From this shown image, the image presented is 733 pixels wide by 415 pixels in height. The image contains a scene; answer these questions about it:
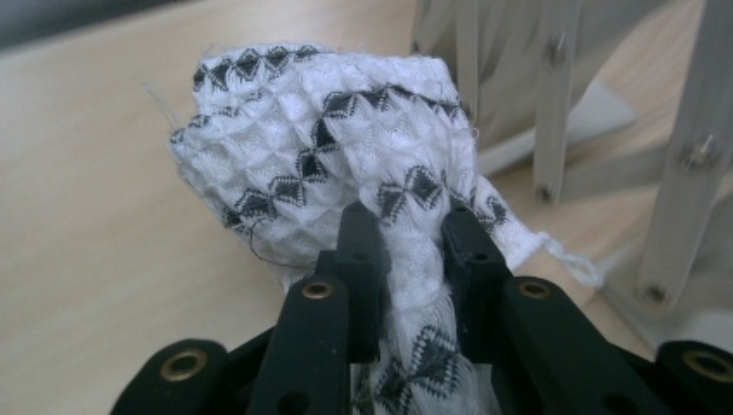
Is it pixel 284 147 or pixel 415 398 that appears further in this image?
pixel 284 147

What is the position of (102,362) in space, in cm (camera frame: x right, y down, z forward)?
(-11.4, 6.7, 16.1)

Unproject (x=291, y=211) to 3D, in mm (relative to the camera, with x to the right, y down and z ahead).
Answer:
(-22, 1, 111)

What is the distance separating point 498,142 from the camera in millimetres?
233

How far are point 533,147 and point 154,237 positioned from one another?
0.743 ft

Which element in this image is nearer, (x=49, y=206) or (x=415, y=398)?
(x=415, y=398)

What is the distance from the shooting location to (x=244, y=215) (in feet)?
0.370

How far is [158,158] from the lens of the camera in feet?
0.729

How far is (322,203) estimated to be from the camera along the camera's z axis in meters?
0.112

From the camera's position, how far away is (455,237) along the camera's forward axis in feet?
0.287

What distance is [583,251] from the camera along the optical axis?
0.200 metres

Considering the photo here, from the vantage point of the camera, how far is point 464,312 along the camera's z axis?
0.262 feet

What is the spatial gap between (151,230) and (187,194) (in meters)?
0.027

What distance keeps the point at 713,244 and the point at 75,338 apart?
258mm

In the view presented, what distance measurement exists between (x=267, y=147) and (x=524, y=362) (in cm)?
9.0

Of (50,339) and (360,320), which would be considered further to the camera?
(50,339)

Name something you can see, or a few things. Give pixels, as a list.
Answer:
- cloth [346,163]

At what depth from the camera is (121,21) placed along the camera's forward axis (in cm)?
29.5
